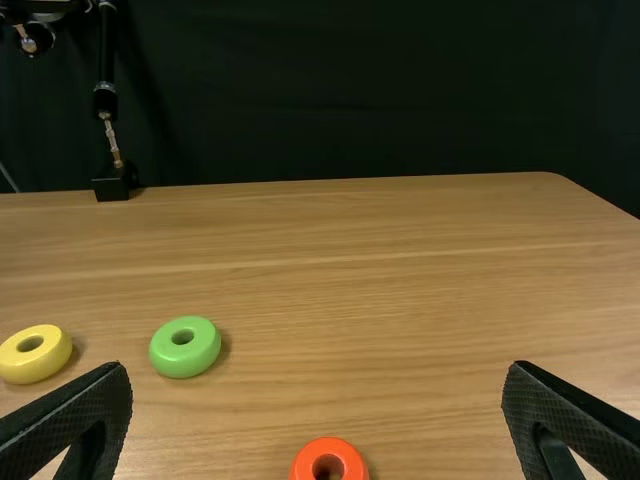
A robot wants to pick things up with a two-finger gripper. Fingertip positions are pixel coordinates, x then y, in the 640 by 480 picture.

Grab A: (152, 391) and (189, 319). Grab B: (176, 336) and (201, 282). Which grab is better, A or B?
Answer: A

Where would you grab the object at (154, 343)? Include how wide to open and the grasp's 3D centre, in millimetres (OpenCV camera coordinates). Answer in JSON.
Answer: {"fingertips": [[138, 368], [233, 338]], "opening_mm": 73, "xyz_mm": [-98, 87, 302]}

